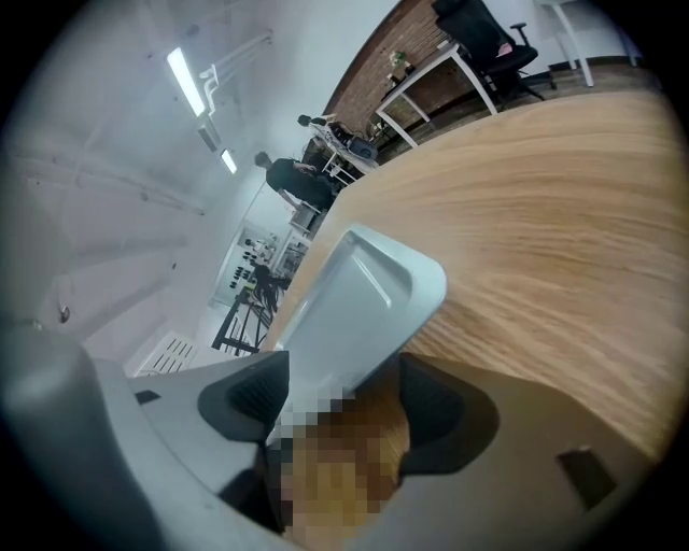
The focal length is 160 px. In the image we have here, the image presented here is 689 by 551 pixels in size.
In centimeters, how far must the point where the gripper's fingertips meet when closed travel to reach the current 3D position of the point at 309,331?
14.1

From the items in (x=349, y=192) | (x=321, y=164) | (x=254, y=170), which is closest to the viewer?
(x=349, y=192)

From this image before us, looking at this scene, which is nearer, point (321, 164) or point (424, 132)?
point (424, 132)

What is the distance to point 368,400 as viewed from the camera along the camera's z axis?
10.5 centimetres

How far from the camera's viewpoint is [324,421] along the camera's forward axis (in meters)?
0.131

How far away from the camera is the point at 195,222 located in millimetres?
3965

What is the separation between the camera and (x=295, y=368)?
21.9 cm

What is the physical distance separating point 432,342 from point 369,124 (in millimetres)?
3423

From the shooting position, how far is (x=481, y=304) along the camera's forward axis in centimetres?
7.4

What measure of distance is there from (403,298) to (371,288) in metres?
0.038

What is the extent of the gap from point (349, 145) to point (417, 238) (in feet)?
8.320

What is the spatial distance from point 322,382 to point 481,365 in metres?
0.150

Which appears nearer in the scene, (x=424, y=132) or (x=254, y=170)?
(x=424, y=132)

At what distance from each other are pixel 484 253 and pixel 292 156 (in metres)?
5.504

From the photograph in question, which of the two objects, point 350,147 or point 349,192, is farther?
point 350,147

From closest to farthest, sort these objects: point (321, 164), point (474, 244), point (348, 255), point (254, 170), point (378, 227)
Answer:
point (474, 244)
point (378, 227)
point (348, 255)
point (321, 164)
point (254, 170)

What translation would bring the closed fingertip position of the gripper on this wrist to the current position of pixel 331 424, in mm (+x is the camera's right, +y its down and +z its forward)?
(-4, 96, 19)

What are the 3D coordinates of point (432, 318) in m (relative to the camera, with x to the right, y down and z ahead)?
(0.059, 0.029, 0.097)

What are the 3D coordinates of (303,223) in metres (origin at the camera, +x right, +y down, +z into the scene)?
(-1.265, -1.616, 5.013)

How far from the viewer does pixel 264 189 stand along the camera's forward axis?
442.0 cm

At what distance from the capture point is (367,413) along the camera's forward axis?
0.099m

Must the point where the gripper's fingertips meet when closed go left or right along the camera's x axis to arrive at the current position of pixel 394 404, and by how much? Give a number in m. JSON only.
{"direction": "right", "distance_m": 0.042}

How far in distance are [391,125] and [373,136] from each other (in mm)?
949

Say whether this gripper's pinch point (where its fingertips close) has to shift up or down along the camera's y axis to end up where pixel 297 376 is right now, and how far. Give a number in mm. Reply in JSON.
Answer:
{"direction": "down", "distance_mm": 93}

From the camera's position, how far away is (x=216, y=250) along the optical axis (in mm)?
4503

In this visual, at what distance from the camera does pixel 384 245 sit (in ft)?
0.494

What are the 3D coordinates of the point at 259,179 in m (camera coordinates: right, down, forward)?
(-2.523, -2.894, 4.257)
